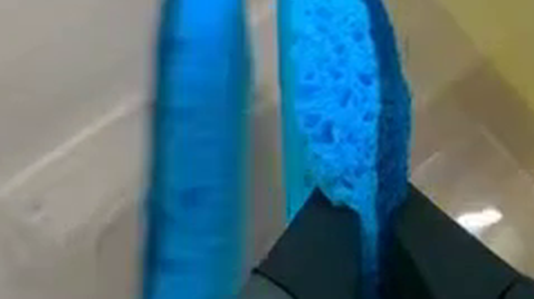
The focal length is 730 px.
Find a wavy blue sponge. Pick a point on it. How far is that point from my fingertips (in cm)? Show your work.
Where the fingertips would meet: pixel (376, 221), depth ≈ 11.0 cm
Wavy blue sponge: pixel (345, 112), depth ≈ 10.0 cm
Ahead = object depth − fingertip depth = 10.0 − 11.0 = -1.0 cm
Right of the fingertips ≈ -0.5 cm
Down from the fingertips ≈ -1.7 cm
Straight-line distance = √(ahead² + right² + down²) = √((-1.0)² + (-0.5)² + (-1.7)²) = 2.0 cm
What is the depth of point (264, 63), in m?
0.24
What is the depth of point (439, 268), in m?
0.08
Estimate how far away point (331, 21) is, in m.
0.11
